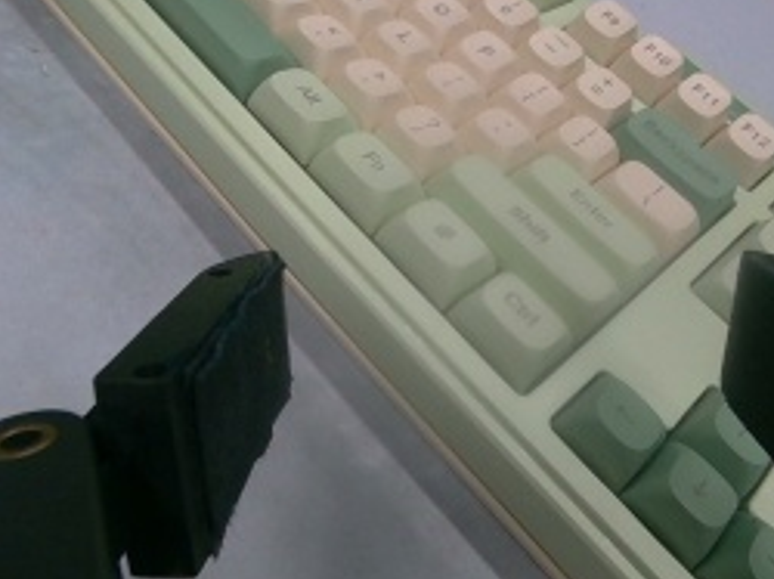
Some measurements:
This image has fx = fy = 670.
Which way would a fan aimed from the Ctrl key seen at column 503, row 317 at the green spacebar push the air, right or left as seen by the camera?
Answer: Left
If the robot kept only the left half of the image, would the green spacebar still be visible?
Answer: Yes
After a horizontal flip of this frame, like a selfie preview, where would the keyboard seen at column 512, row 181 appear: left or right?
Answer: Left
